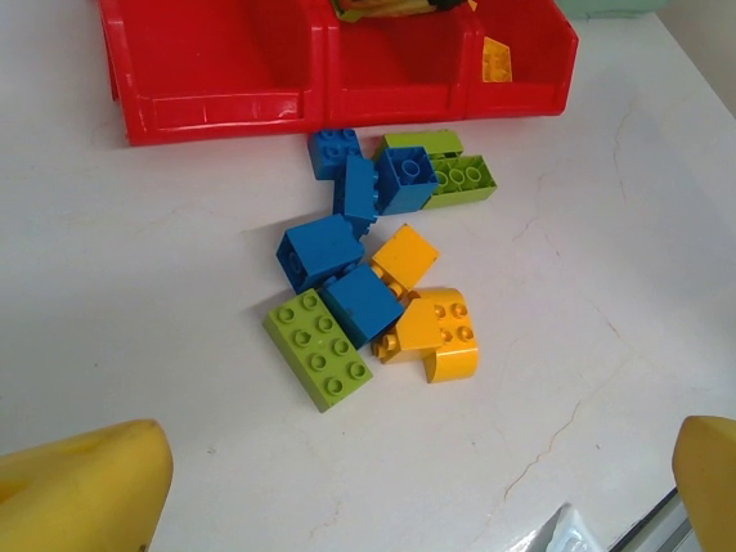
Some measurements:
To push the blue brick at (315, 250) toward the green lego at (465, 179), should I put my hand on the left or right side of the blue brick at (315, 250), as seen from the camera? Left.
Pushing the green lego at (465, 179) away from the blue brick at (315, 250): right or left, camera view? Right.
